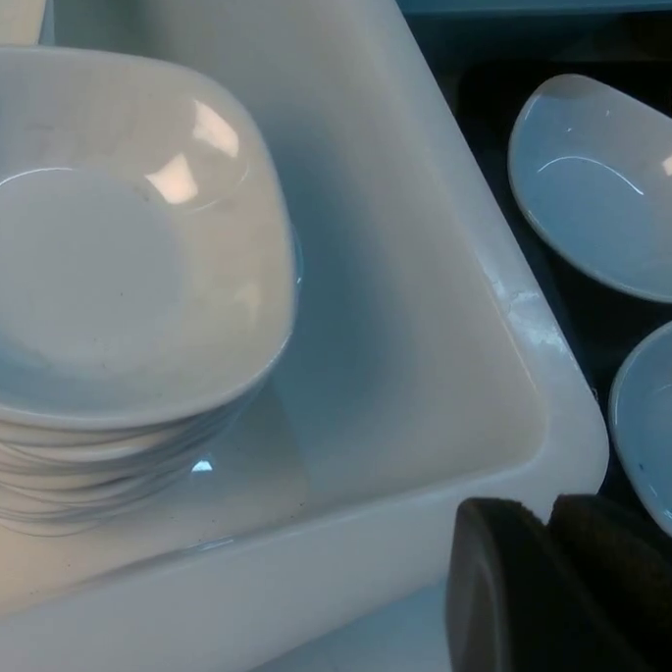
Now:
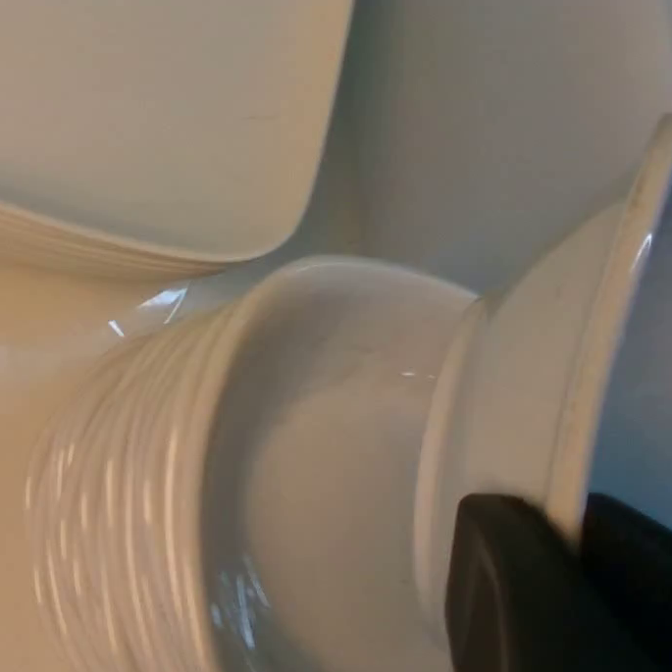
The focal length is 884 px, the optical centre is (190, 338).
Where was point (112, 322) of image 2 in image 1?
out of view
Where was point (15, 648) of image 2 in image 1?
out of view
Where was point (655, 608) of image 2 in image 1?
on the gripper
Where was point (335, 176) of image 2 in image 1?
hidden
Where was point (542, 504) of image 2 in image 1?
on the gripper
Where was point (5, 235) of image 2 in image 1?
out of view
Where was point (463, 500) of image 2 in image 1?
on the gripper
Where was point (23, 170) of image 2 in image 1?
out of view
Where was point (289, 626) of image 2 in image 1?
[0, 310]
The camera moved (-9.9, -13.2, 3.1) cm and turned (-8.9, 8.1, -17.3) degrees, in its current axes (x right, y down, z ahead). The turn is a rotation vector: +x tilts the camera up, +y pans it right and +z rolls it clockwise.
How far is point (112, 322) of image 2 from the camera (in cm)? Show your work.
In image 1: out of view, so can't triangulate
Depth: about 33.7 cm
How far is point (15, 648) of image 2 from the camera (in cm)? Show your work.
In image 1: out of view, so can't triangulate
Depth: about 30.0 cm
